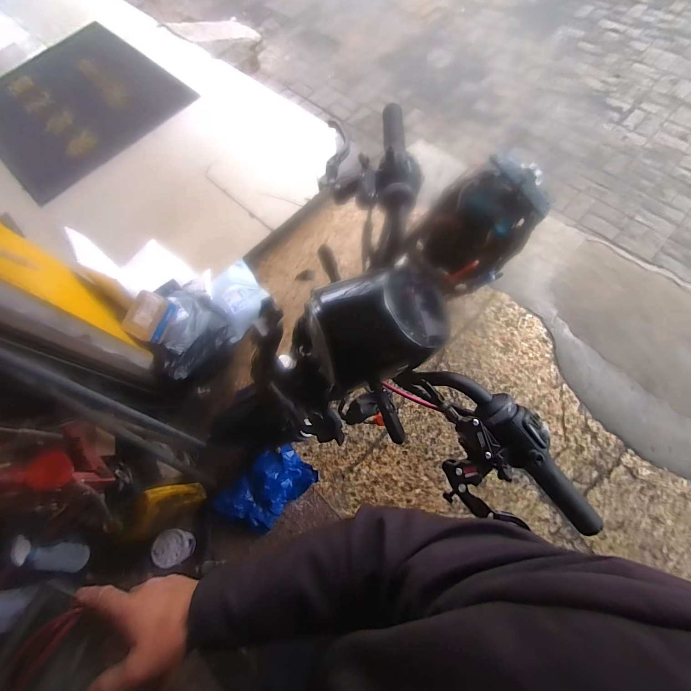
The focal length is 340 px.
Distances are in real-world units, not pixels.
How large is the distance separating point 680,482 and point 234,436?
69.32 inches

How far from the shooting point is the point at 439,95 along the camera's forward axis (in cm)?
229.8

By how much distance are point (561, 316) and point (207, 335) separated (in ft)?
5.275

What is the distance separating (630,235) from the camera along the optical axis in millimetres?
1886

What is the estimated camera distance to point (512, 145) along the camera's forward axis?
2.023 metres

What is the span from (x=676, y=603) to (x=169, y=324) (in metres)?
1.435

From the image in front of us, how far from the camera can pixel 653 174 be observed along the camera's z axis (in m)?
2.000

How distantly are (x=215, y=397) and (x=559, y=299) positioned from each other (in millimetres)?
1694

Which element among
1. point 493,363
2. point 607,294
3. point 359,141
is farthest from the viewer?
point 359,141

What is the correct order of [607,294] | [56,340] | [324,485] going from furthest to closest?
[607,294] > [324,485] > [56,340]

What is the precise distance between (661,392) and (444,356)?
912 millimetres

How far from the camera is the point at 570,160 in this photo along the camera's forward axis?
79.00 inches

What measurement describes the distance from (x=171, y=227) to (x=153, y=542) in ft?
4.681

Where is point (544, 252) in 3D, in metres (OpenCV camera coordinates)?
(1.059, -0.495, 1.786)

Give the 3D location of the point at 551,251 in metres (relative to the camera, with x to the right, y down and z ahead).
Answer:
(1.102, -0.504, 1.800)

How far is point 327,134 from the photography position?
78.51 inches

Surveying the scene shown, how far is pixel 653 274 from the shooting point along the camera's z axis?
178.0cm

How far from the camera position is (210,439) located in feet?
4.479

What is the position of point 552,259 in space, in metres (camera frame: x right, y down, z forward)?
(1.093, -0.455, 1.769)

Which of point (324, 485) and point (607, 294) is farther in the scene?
point (607, 294)

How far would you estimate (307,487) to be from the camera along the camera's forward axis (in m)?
1.334

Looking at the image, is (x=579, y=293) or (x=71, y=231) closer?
(x=71, y=231)
